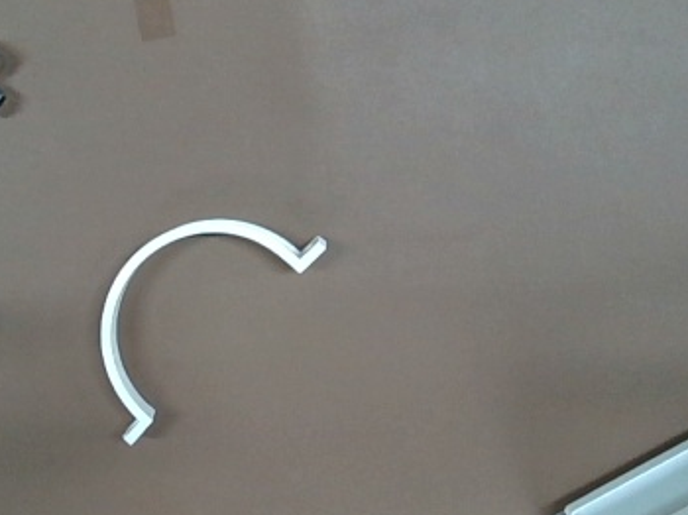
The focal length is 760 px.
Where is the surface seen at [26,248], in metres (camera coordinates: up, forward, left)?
(0.007, 0.511, 0.222)

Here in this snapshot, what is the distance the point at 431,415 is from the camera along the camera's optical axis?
0.56m

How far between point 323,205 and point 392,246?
0.185 feet

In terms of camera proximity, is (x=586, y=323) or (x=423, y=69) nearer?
(x=423, y=69)

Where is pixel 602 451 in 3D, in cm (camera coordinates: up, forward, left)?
(-14.3, 58.1, -18.8)

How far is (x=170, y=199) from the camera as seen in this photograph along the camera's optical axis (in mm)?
521

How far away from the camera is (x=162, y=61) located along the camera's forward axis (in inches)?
20.08

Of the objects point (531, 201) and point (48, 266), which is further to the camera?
point (531, 201)

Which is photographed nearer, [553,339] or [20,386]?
[20,386]

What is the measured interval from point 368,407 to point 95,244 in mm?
227

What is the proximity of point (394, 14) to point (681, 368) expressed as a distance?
32.6 centimetres

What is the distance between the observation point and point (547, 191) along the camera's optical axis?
554mm

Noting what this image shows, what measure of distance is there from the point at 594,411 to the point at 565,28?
272 mm

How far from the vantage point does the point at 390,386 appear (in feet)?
1.82

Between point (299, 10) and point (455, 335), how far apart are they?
0.25 meters

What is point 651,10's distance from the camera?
54.9 centimetres

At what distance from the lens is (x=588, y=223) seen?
560 millimetres

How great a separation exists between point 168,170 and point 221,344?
129 mm

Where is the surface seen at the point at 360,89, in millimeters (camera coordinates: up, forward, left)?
(114, 530, -10)

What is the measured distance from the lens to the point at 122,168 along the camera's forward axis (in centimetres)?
51.4

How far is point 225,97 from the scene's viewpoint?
51.8 centimetres
